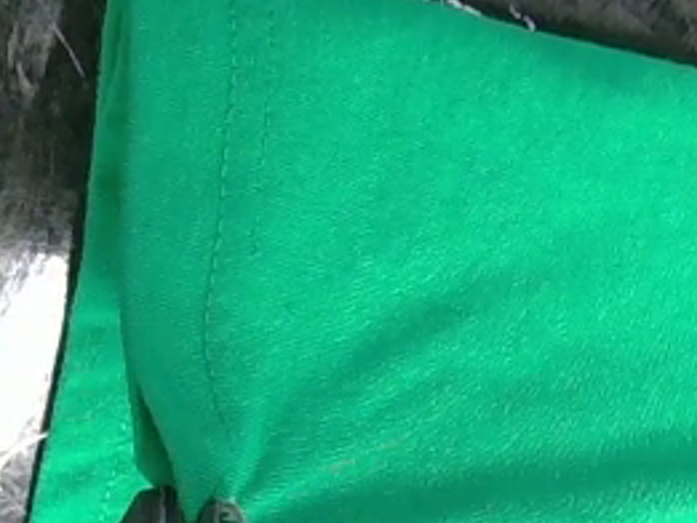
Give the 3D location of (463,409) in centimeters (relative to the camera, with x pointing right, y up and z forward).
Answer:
(2.3, -3.1, 21.9)

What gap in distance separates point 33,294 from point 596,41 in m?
0.108

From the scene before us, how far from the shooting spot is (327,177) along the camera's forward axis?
0.616 ft

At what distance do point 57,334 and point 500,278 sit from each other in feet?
0.284

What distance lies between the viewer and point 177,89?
172mm

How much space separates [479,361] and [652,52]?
6.6cm

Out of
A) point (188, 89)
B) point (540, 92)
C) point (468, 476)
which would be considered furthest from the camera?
point (468, 476)

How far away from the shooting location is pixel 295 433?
0.206 metres

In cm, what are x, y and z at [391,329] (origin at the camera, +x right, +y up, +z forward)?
(0.8, -1.4, 20.6)

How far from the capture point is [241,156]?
0.592ft

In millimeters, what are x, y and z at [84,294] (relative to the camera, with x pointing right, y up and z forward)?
(-47, -6, 181)

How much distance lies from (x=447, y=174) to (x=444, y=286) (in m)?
0.023

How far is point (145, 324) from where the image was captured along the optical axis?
18.6cm

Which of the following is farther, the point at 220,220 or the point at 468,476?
the point at 468,476

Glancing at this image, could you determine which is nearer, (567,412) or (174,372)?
(174,372)

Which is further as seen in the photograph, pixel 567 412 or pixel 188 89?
pixel 567 412

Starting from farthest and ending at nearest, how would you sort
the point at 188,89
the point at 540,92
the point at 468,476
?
the point at 468,476, the point at 540,92, the point at 188,89

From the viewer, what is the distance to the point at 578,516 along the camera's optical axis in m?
0.238

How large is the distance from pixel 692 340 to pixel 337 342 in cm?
8.2

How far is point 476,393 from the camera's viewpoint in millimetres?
219

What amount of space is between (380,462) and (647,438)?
64 mm

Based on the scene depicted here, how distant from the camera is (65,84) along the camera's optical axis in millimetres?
166

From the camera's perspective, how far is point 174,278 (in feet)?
0.608
